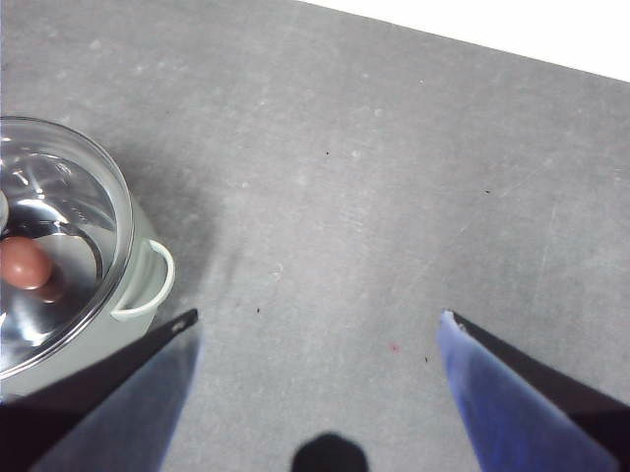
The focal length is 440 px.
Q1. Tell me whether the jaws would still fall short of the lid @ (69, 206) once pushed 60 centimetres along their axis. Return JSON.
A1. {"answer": false}

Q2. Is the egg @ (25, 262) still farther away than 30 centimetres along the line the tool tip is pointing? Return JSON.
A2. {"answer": false}

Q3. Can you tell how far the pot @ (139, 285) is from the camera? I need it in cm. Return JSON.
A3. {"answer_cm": 38.5}

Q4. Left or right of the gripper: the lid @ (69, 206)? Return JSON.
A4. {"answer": "left"}

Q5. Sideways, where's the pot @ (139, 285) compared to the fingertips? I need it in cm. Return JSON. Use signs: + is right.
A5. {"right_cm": -15.8}

